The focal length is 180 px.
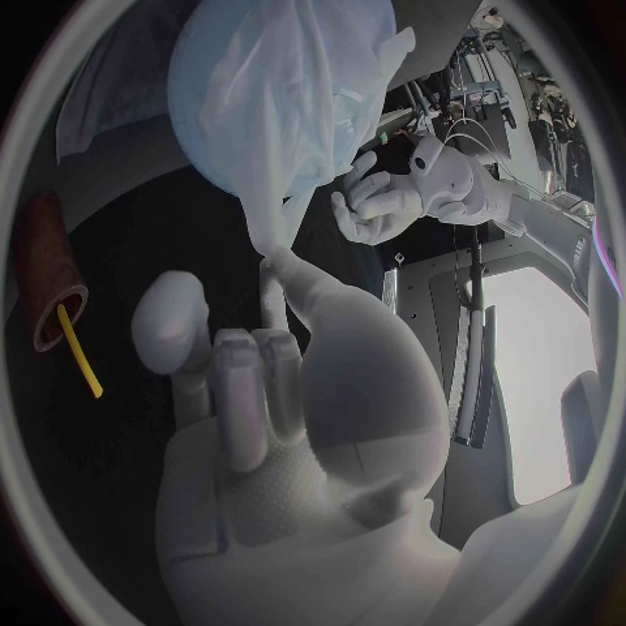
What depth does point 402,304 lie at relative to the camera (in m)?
2.42

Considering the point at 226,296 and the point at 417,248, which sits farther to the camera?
the point at 417,248

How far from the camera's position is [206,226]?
1.801ft

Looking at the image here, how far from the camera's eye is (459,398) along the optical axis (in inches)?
15.35

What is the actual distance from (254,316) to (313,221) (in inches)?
29.48

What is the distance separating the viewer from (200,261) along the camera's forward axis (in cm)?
52.6

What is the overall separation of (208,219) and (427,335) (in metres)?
2.28

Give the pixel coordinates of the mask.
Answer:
(281, 215)

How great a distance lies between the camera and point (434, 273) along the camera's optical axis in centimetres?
235.3

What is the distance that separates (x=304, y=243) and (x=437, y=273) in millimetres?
2442

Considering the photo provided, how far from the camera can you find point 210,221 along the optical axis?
1.848 ft

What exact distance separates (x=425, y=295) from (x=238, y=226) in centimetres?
253.9

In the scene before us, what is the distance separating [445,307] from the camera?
189.7 centimetres

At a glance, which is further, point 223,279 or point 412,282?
point 412,282

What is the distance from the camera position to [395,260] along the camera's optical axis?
296.5 cm

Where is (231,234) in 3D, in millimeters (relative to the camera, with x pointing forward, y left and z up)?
(637, 308, 251)

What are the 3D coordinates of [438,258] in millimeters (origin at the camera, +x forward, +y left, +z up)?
(2484, -2240, 737)
